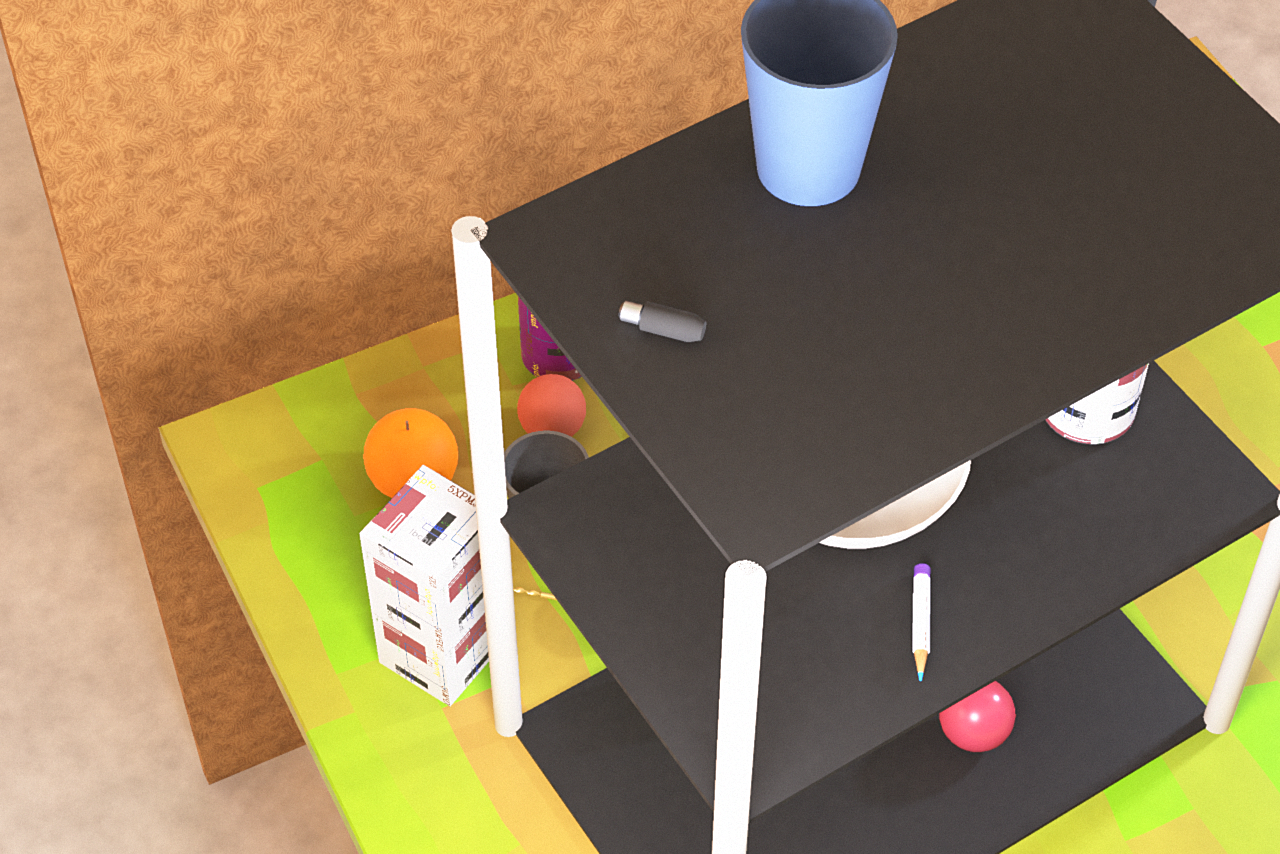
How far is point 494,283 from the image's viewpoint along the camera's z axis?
2556 millimetres

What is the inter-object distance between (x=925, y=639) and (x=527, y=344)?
59.0 cm

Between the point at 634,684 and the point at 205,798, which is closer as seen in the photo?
the point at 634,684

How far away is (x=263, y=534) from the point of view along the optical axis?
2091mm

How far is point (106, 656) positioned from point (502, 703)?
4.233 feet

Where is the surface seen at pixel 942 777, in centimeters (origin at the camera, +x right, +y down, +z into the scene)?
(22.8, 26.4, 195.2)

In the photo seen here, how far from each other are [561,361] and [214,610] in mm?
752

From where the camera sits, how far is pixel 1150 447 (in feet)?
5.85

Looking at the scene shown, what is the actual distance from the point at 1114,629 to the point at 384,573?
0.58m

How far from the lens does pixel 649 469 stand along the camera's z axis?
177.2 centimetres

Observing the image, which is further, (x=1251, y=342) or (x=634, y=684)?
(x=1251, y=342)

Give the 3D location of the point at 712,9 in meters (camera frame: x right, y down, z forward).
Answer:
(0.067, -0.387, 2.402)

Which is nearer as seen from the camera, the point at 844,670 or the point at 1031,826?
the point at 844,670

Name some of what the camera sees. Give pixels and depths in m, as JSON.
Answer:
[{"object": "ball", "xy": [551, 405], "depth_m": 2.103}, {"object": "box", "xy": [428, 585], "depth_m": 1.866}]

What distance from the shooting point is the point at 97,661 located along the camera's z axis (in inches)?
122.31

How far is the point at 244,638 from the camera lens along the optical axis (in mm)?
2816

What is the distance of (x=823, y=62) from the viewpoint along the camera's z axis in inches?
60.26

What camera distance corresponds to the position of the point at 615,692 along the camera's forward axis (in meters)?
2.00
